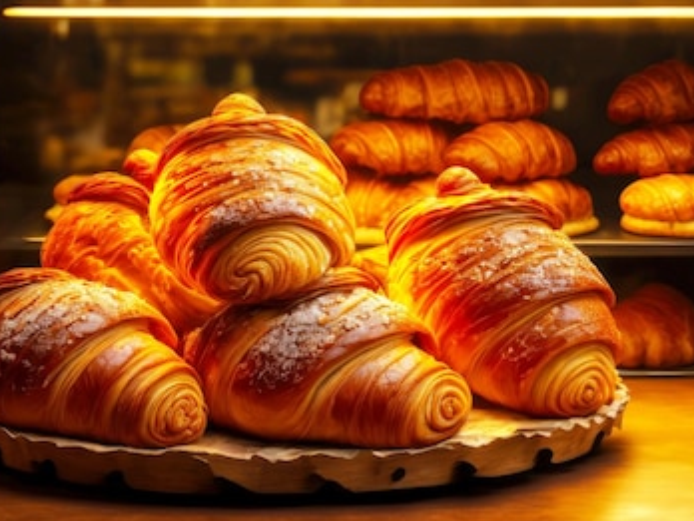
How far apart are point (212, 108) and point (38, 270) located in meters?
0.48

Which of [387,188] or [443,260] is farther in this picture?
[387,188]

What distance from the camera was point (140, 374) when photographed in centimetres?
160

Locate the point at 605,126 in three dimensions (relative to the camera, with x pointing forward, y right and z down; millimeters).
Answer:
(2143, 398, -206)

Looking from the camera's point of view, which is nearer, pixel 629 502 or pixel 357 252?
pixel 629 502

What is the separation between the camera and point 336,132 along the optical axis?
2.14 m

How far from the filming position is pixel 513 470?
1.67 m

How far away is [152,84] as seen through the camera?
2.12m

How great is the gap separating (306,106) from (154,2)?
0.92 feet

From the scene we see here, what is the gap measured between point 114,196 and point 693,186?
0.86 meters

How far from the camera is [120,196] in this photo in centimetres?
195

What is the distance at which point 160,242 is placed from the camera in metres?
1.70

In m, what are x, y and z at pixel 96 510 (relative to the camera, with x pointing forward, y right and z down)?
(1.57, -0.28, 0.28)

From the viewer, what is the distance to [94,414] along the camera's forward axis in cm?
160

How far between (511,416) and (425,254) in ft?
0.76

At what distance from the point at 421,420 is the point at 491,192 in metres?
0.37

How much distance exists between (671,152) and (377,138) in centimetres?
44

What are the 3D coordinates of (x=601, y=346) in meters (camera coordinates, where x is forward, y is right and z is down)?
(1.75, 0.32, 0.11)

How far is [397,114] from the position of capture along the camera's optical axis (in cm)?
213

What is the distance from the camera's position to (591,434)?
1735 mm
